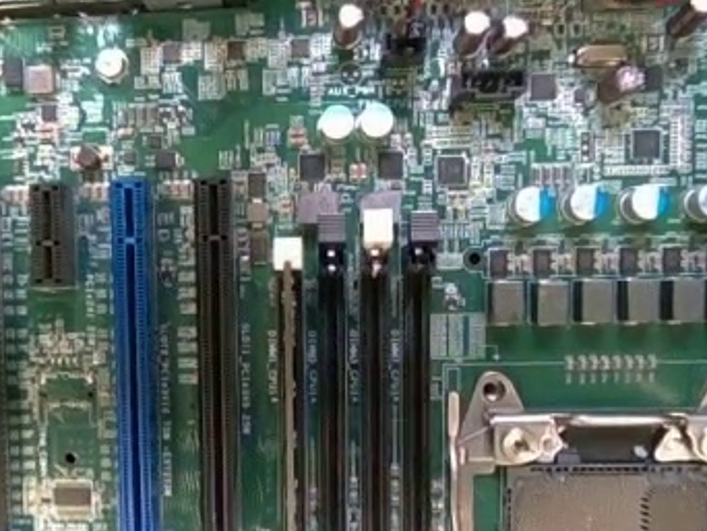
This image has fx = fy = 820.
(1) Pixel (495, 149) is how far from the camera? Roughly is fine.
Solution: Approximately 21cm
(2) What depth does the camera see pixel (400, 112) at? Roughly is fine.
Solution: Approximately 21cm
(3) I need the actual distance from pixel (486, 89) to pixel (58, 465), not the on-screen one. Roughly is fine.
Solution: Approximately 14cm
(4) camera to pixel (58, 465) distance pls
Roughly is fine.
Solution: Approximately 20cm
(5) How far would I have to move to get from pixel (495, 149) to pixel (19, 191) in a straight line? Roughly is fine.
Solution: Approximately 12cm
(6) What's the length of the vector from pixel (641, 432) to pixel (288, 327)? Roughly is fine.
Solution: Approximately 9cm
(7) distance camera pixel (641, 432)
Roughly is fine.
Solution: Approximately 20cm
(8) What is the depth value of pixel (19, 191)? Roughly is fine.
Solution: Approximately 20cm
